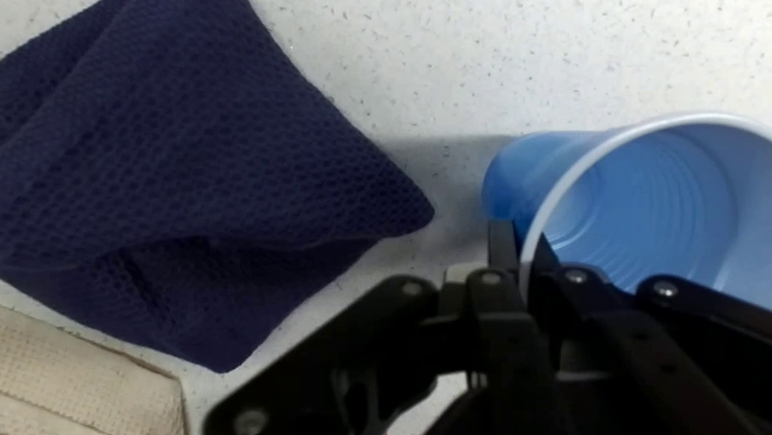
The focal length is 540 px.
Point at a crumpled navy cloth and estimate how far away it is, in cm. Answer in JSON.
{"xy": [178, 129], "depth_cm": 22.4}
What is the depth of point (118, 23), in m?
0.22
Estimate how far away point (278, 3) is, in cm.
26.8
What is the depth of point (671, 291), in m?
0.12
